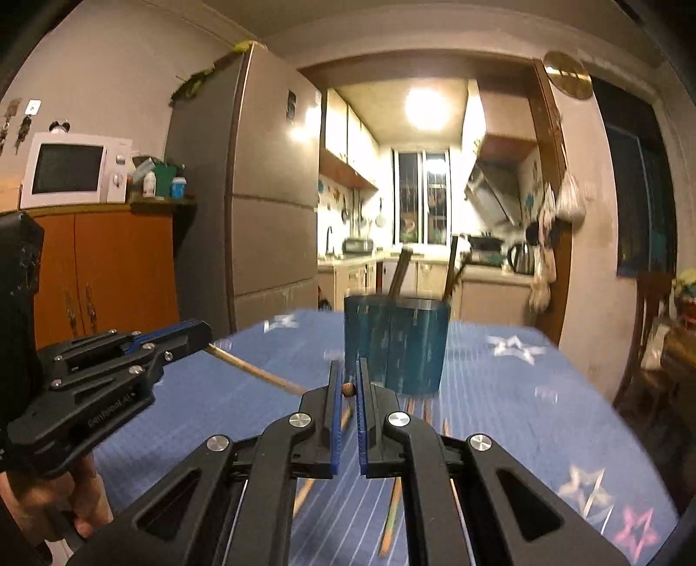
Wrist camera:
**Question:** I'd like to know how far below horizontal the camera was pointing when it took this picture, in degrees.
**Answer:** 8

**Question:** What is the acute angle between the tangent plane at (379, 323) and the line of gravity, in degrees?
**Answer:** 3

